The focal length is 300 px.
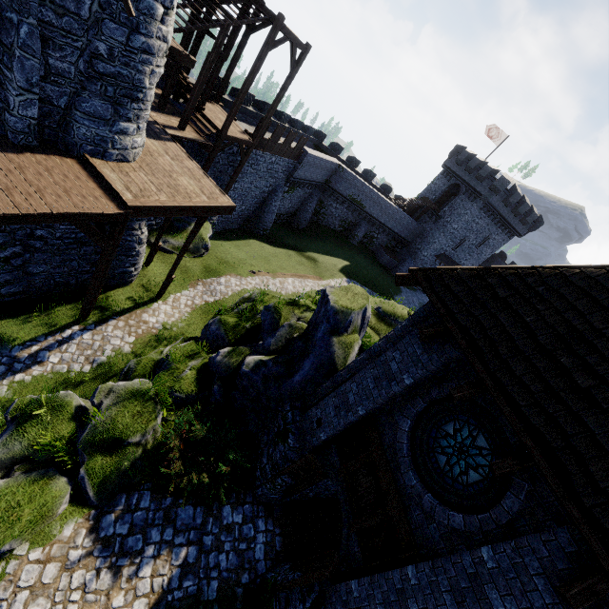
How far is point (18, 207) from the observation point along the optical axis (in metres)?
7.04

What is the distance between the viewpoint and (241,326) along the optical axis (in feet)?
39.9

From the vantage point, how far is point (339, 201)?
37969 mm

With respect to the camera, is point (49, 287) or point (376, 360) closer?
point (376, 360)

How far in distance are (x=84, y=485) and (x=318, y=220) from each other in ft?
119

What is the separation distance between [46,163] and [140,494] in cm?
926

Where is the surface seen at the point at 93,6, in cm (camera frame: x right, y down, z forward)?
(-516, -730, 745)

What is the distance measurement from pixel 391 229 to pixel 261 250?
71.4 ft

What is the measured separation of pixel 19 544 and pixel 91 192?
27.9 feet

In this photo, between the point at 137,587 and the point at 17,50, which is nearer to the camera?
the point at 137,587

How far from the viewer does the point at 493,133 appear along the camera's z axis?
3794cm

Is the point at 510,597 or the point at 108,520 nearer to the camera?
the point at 510,597

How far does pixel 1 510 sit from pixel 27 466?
114 centimetres

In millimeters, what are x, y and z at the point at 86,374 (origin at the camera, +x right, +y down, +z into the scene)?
(-7844, 2512, 10938)

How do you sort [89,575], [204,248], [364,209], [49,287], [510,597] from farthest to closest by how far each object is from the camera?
[364,209]
[204,248]
[49,287]
[89,575]
[510,597]

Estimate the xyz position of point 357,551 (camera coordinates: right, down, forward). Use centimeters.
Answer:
(116, 542, 668)

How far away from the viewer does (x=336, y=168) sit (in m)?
34.5

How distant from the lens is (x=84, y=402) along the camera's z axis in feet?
30.7

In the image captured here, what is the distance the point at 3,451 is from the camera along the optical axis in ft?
23.9

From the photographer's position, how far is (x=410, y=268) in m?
7.16

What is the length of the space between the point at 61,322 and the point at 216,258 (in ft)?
36.2

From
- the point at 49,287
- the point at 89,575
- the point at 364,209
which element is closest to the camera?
the point at 89,575

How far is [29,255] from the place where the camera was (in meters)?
10.5
